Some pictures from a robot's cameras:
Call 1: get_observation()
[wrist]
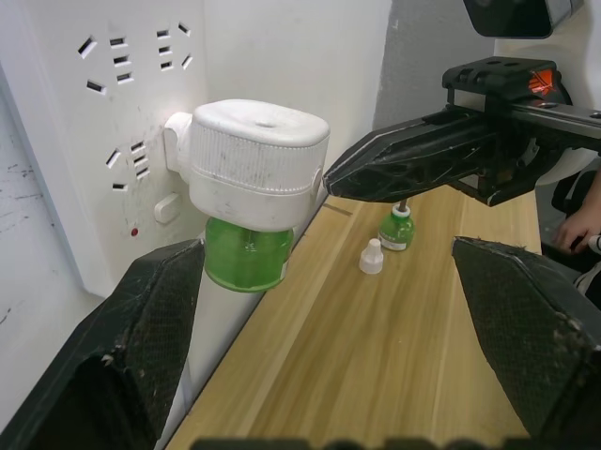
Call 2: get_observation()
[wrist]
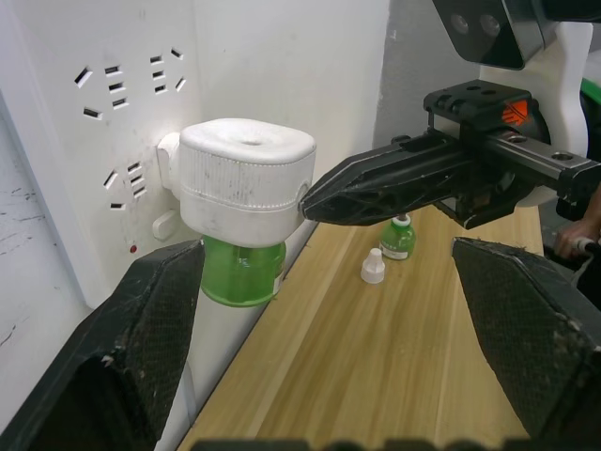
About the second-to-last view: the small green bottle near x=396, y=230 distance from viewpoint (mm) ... 463
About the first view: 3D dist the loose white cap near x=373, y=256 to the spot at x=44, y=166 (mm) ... 353
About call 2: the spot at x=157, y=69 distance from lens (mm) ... 163
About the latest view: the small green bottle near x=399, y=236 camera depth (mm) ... 467
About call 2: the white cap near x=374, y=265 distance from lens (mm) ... 437
